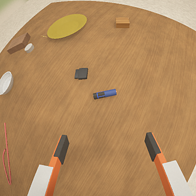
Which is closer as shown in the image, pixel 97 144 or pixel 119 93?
pixel 97 144

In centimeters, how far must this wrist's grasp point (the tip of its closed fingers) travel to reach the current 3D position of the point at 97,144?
8.5

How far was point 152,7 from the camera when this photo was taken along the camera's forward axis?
127.6 cm

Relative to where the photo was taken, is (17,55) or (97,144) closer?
(97,144)

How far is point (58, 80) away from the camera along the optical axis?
0.943 ft

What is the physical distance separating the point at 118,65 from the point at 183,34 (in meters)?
0.304

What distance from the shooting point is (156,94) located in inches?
9.21

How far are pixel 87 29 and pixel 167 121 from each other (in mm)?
372

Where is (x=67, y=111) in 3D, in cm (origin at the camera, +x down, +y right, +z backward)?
(3.1, -7.2, -25.5)

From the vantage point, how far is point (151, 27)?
30.7 cm

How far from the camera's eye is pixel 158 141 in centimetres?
20.1

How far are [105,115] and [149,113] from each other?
0.098 m

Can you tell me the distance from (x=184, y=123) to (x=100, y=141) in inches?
7.78

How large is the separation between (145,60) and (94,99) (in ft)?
0.548

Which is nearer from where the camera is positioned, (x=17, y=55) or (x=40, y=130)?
(x=40, y=130)

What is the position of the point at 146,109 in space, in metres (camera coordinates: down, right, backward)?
(0.024, 0.104, -0.228)

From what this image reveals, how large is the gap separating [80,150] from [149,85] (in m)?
0.215

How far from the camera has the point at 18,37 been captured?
0.373 metres

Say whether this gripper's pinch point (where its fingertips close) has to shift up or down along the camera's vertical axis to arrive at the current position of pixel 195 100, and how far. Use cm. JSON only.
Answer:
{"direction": "up", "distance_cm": 5.1}

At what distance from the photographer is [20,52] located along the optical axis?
1.224 ft

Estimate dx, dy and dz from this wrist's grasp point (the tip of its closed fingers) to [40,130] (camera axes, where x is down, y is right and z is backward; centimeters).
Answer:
(2.2, -15.7, -10.4)

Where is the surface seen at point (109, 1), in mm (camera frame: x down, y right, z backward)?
(-1683, 155, -1457)

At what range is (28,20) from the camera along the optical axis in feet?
5.793

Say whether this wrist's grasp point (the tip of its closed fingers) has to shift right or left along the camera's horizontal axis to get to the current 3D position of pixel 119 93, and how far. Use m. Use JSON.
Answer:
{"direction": "right", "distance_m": 0.037}

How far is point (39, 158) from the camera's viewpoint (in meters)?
0.227
